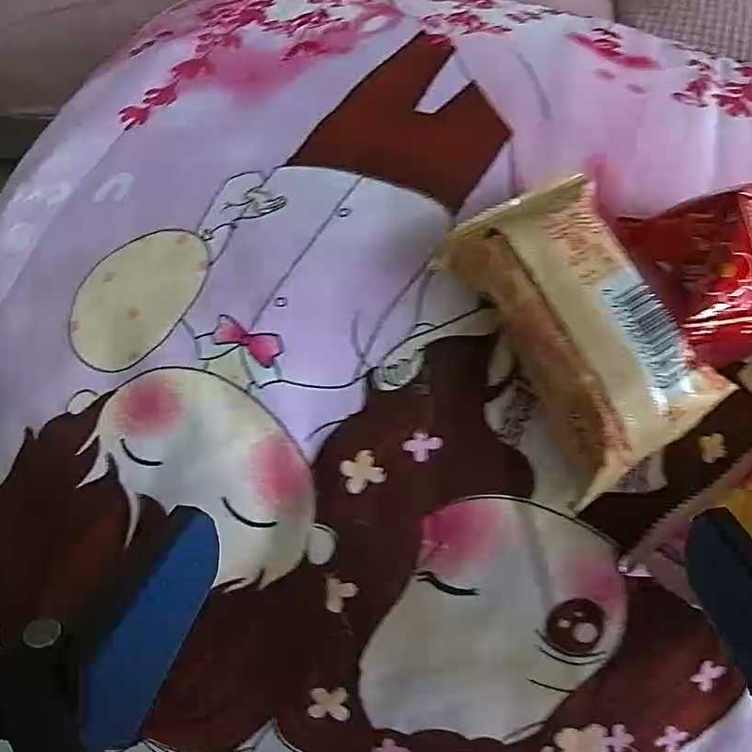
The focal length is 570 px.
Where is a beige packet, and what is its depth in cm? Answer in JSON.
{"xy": [617, 381], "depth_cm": 15.5}
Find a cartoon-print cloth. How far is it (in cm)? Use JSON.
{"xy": [421, 700], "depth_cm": 15.0}
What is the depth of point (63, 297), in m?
0.201
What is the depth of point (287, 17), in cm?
28.2
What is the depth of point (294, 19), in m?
0.280
